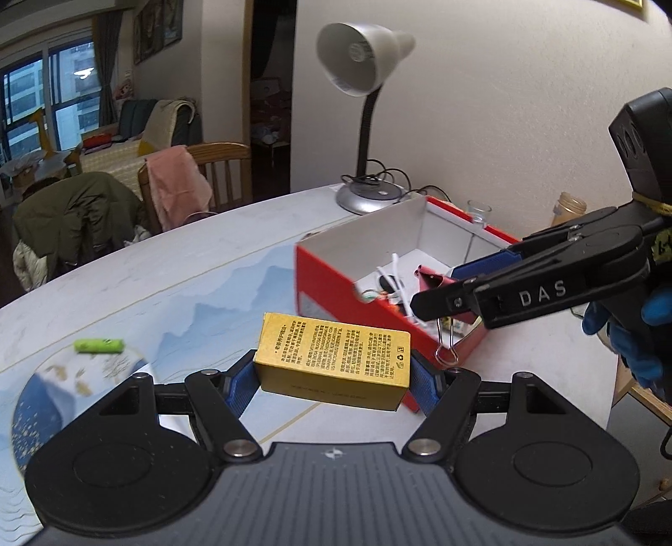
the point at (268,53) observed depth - 371 centimetres.
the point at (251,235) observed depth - 58 centimetres.
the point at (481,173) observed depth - 71 centimetres.
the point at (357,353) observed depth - 13 centimetres.
